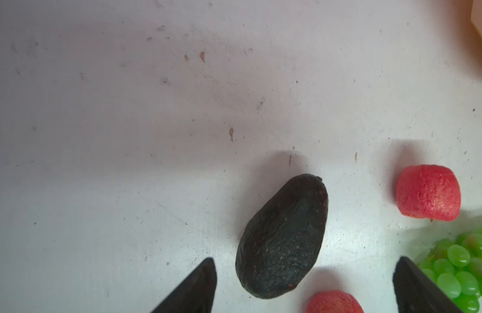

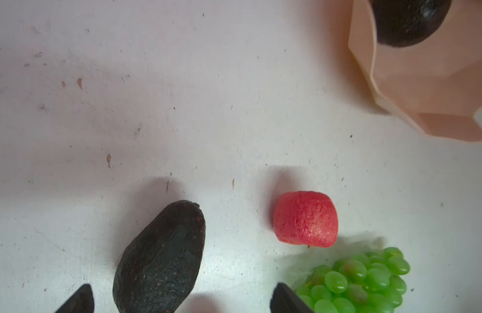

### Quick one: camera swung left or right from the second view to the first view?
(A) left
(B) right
A

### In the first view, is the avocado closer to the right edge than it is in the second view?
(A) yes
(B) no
A

